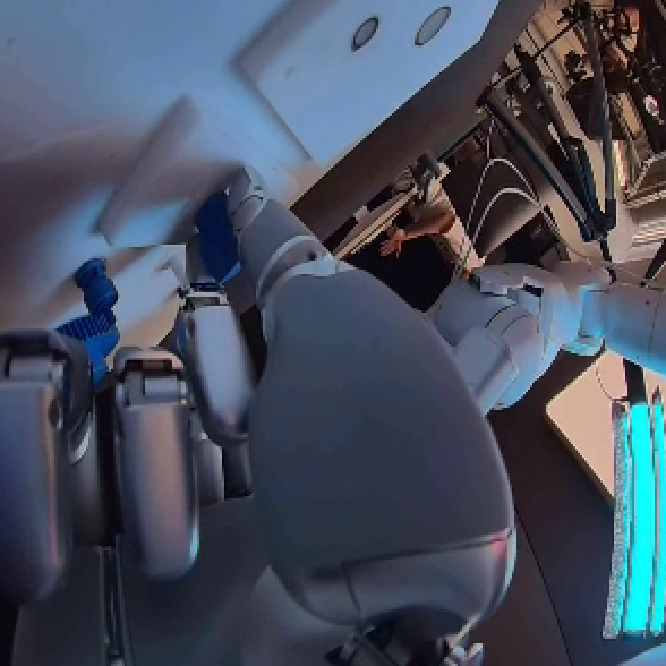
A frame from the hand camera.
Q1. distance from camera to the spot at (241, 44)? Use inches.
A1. 3

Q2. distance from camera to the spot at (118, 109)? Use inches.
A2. 2

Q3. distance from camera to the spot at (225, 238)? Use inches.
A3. 5

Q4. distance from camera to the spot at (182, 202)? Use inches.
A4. 4

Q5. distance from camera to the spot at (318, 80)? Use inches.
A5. 4

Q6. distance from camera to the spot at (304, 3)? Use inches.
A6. 3

